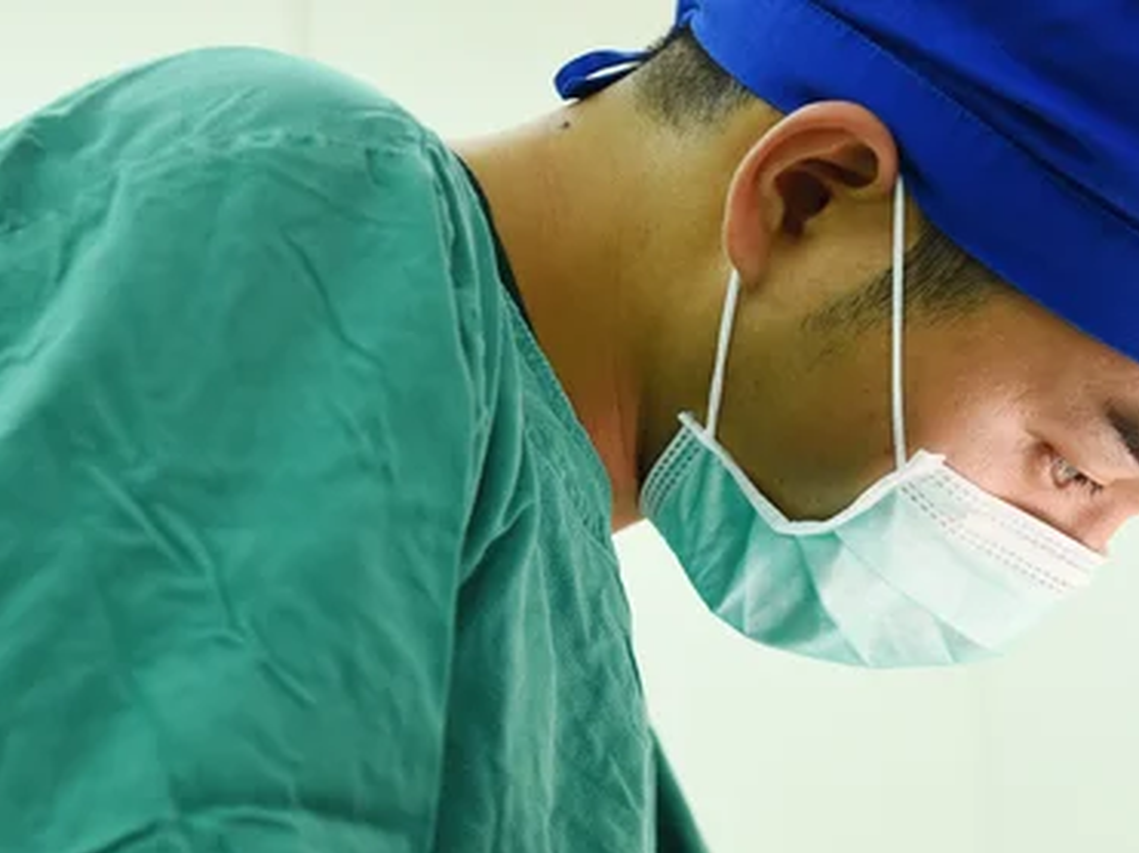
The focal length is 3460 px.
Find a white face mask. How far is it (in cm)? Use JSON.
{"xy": [870, 550], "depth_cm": 110.4}
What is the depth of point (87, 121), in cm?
90.0
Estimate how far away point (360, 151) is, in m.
0.881
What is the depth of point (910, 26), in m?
1.005
